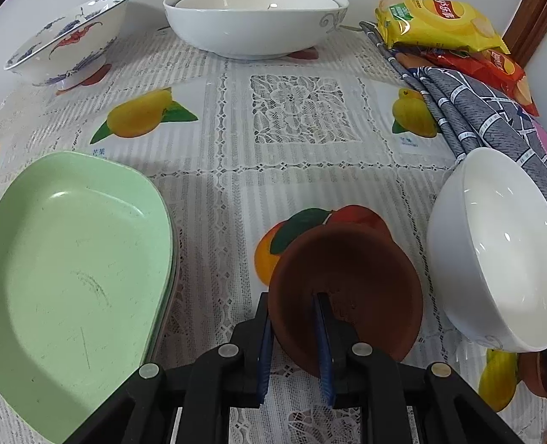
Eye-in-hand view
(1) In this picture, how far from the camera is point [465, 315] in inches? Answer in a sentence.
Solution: Seen from the camera, point [465, 315] lies at a depth of 3.5 inches.
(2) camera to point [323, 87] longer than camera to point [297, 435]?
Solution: Yes
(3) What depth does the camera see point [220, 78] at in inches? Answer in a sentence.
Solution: From where the picture was taken, point [220, 78] is about 7.8 inches away.
